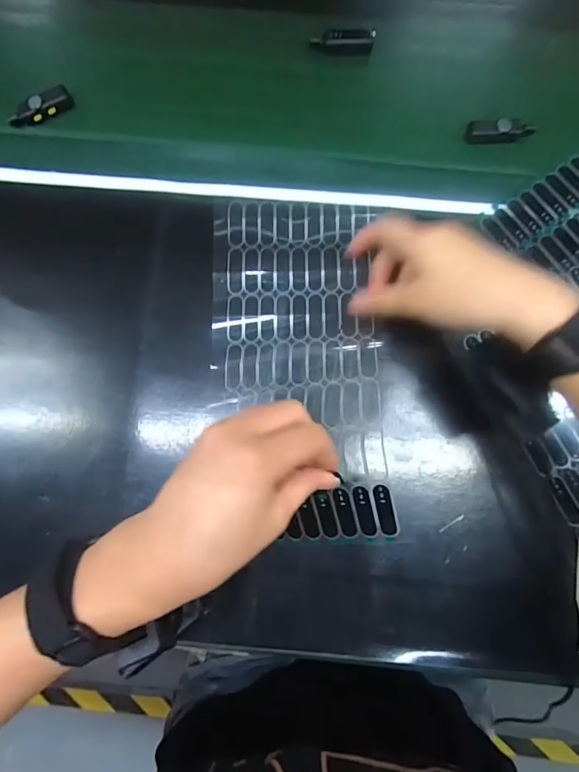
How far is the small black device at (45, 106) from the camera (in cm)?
36.6
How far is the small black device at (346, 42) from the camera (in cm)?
37.5
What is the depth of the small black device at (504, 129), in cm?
36.1
